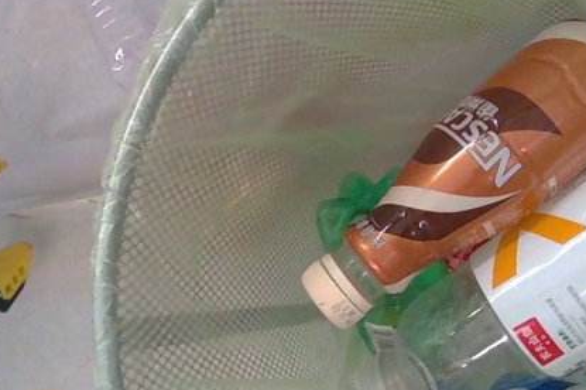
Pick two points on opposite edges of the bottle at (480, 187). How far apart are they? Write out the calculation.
True size ≈ 5.2 cm
Edges: (431, 130), (512, 224)
Size in pixels = √((512 − 431)² + (224 − 130)²) = 124 px
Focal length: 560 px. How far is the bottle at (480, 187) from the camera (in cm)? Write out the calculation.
Distance = focal length × true size ÷ size in pixels = 560 × 5.2 ÷ 124 = 23.5 cm
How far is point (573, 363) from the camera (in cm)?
23.2
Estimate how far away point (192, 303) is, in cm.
20.7
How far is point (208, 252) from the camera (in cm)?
21.5
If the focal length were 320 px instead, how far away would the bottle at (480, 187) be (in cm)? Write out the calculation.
Distance = focal length × true size ÷ size in pixels = 320 × 5.2 ÷ 124 = 13.4 cm
